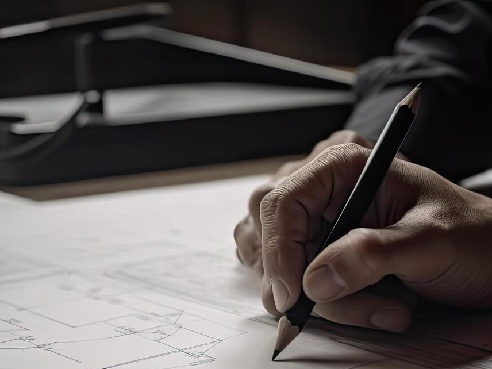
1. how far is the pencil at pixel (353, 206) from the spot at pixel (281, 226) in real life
4.1 cm.
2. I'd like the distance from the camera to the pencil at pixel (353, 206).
73.3 cm.
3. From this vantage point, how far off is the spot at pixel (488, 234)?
77.7 cm.
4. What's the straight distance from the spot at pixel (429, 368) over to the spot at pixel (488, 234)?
10.7 cm.
